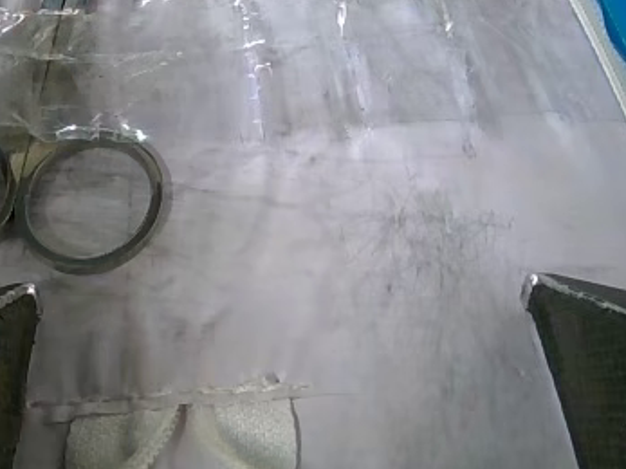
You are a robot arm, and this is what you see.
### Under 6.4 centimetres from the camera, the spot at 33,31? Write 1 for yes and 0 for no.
0

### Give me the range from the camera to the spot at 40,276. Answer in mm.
It's roughly 104 millimetres from the lens.

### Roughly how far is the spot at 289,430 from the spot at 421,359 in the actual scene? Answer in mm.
I get 21 millimetres.

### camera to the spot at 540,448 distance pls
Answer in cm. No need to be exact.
About 10 centimetres from the camera.

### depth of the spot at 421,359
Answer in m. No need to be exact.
Approximately 0.10 metres.

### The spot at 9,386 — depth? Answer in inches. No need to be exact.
The depth is 3 inches.

